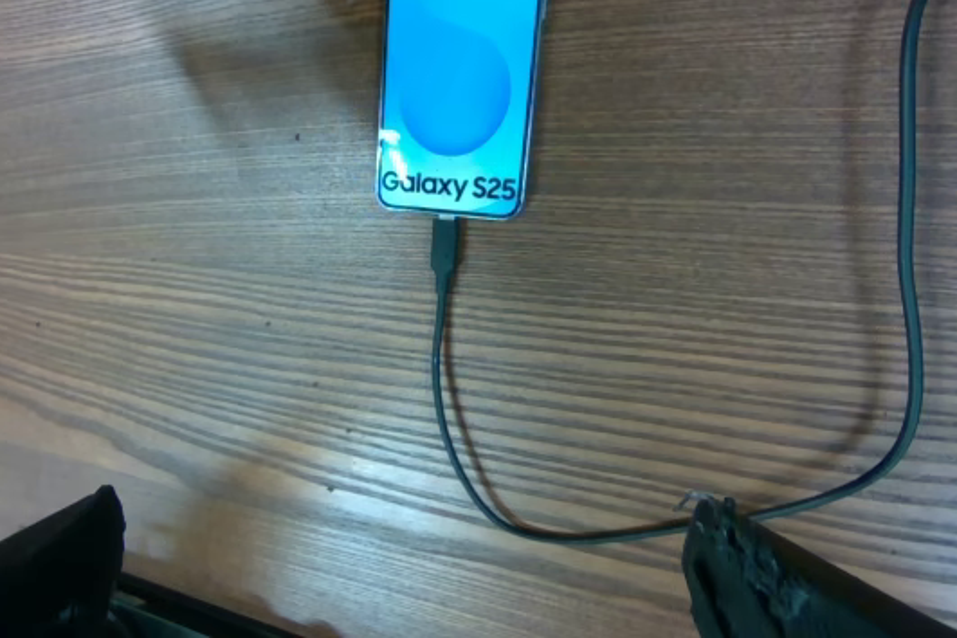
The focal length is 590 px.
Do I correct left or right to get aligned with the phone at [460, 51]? right
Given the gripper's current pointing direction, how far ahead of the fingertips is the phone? 196 mm
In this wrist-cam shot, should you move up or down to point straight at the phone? up
